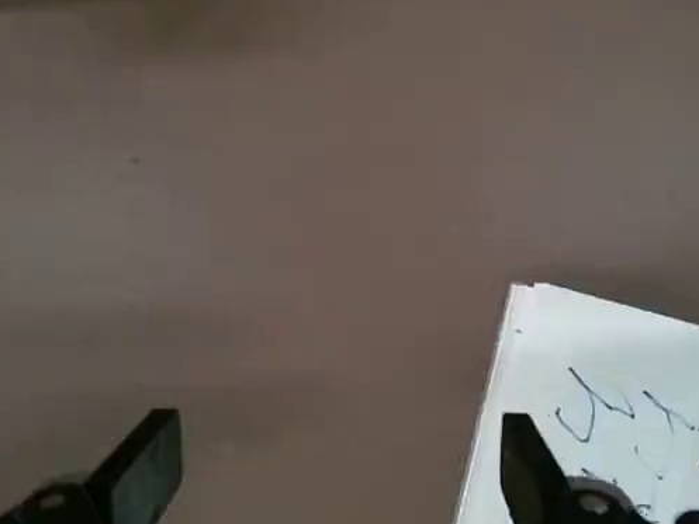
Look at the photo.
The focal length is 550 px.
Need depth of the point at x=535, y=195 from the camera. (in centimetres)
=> 39.6 centimetres
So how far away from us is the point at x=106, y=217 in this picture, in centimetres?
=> 42.0 centimetres
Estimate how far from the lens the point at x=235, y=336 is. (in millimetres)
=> 416 millimetres
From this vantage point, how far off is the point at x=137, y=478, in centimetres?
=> 11.9 centimetres
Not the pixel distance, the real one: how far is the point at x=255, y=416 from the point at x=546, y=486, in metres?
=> 0.337 metres
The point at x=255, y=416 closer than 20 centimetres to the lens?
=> no
